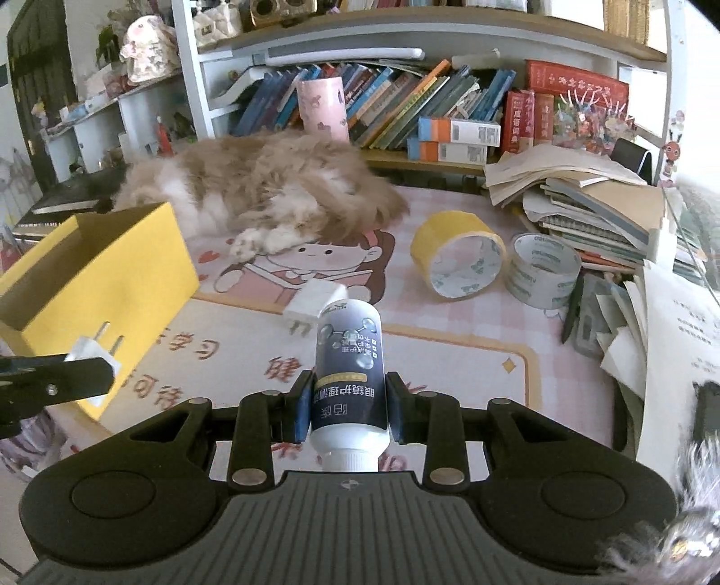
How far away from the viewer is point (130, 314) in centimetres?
28.5

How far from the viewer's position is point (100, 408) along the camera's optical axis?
0.808 ft

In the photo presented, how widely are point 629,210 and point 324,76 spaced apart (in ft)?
1.938

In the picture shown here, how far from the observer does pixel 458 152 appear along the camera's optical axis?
1.752 ft

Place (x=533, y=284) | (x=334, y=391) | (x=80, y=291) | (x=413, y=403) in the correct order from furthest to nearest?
1. (x=533, y=284)
2. (x=80, y=291)
3. (x=334, y=391)
4. (x=413, y=403)

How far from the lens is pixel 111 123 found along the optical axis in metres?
1.014

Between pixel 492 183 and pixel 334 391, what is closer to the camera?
pixel 334 391

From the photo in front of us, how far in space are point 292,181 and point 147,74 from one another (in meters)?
0.561

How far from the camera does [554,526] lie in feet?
0.125

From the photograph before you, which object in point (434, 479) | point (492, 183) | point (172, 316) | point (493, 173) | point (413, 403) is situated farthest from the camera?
point (493, 173)

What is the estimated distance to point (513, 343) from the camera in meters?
0.279

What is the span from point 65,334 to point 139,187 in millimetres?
328

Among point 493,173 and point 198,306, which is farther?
point 493,173

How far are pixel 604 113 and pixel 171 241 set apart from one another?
2.279 feet

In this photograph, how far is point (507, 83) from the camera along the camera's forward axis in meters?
0.458

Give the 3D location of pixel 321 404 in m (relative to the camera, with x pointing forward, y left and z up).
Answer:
(0.116, 0.009, -0.038)

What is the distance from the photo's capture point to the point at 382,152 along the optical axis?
2.038 ft

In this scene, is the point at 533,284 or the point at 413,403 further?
the point at 533,284

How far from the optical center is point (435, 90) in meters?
0.521

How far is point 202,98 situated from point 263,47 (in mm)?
189

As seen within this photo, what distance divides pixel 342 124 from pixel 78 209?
813 millimetres

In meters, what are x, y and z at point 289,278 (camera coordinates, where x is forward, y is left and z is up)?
(0.386, 0.066, 0.023)

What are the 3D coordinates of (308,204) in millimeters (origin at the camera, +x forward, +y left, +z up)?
(436, 51, 125)
